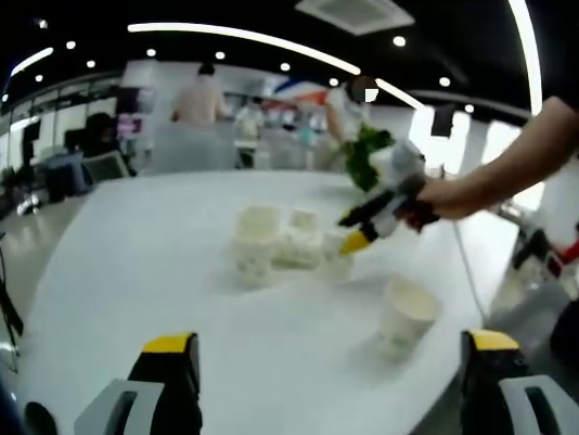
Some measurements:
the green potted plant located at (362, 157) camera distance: 2.6 feet
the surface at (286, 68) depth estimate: 15.2 feet
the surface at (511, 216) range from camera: 6.5 feet
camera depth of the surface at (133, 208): 1.9 feet
